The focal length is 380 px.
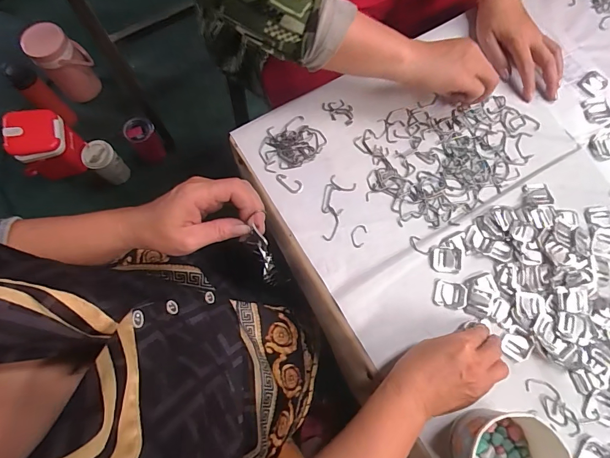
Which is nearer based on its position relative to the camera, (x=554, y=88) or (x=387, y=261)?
(x=387, y=261)

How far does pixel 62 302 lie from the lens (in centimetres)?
23.5

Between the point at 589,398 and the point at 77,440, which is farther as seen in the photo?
the point at 589,398

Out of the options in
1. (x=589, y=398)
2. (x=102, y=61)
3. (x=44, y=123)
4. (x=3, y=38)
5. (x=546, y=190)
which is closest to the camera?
(x=589, y=398)

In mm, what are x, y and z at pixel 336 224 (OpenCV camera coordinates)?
(40, -5, 477)

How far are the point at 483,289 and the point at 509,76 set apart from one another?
31.1 cm

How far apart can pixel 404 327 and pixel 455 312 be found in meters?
0.063

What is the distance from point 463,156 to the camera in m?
0.506

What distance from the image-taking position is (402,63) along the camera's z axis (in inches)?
17.25

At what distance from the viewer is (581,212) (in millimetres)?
485

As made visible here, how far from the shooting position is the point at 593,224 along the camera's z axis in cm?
48.1

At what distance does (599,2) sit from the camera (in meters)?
0.592

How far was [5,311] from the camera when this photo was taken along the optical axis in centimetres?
20.6

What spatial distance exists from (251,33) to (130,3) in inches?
53.45

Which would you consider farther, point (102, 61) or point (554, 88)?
point (102, 61)

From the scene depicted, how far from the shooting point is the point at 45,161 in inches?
48.28

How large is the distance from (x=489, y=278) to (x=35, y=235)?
49.3 centimetres

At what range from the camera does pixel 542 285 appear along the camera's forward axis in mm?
450

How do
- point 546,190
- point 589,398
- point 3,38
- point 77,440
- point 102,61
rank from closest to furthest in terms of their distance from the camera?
point 77,440 → point 589,398 → point 546,190 → point 102,61 → point 3,38

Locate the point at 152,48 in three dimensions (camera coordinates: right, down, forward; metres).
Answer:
(-0.593, -0.704, 1.480)

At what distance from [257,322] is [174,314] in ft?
0.546

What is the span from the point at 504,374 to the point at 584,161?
317 mm

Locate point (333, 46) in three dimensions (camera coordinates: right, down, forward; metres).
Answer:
(0.032, -0.199, 0.415)
